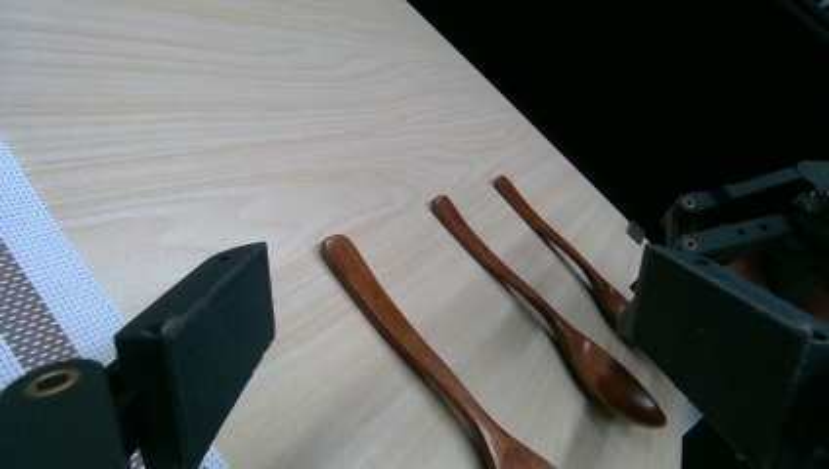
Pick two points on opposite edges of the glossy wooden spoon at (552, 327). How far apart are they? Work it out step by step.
Actual size ≈ 17.6 cm
Edge pixels: (432, 207), (652, 427)
Size in pixels = √((652 − 432)² + (427 − 207)²) = 311 px
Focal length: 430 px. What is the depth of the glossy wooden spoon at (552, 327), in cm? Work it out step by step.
Depth = focal length × actual size ÷ size in pixels = 430 × 17.6 ÷ 311 = 24.3 cm
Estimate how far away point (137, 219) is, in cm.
15.8
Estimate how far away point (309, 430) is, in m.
0.14
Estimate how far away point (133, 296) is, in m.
0.14
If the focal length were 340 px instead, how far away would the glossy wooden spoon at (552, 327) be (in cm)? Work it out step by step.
Depth = focal length × actual size ÷ size in pixels = 340 × 17.6 ÷ 311 = 19.2 cm
